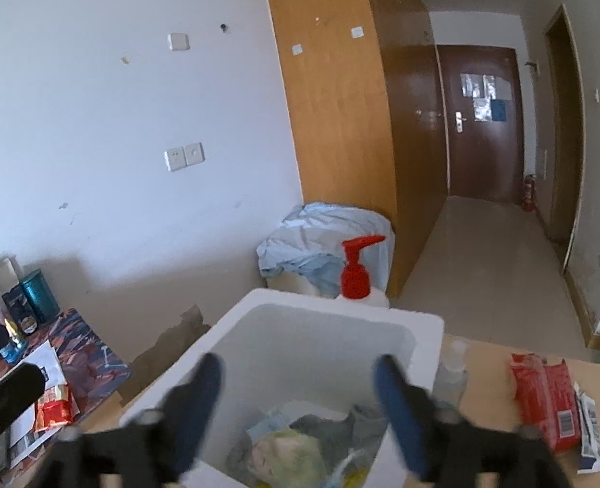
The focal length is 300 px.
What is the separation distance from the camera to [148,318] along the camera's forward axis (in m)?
1.007

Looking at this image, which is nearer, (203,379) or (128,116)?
(203,379)

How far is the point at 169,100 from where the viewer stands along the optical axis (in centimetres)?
98.7

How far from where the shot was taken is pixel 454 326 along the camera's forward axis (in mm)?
1383

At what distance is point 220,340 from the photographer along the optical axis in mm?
217

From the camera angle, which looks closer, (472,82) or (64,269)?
(64,269)

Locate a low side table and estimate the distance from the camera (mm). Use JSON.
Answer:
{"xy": [71, 354], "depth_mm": 451}

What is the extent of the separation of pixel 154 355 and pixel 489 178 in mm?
3823

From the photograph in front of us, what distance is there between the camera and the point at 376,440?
207 mm

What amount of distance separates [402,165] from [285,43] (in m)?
0.960

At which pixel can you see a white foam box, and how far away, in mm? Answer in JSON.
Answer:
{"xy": [412, 335], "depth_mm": 188}

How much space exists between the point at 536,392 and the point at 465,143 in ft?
12.082

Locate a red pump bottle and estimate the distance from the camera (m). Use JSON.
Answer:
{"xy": [357, 270], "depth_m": 0.261}

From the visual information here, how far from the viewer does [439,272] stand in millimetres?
1880

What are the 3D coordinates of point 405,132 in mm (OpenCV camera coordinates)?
(606, -663, 1555)

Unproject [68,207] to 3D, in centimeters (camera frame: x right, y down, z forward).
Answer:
(-73.6, -14.6, 72.8)

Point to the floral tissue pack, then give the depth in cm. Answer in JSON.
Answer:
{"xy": [290, 463], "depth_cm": 17.7}

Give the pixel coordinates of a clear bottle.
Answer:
(451, 373)

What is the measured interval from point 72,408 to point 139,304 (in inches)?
27.94

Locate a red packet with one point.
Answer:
(542, 400)

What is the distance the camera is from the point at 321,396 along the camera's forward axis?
266mm

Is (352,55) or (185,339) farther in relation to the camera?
(352,55)

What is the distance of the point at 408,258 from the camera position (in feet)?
6.011
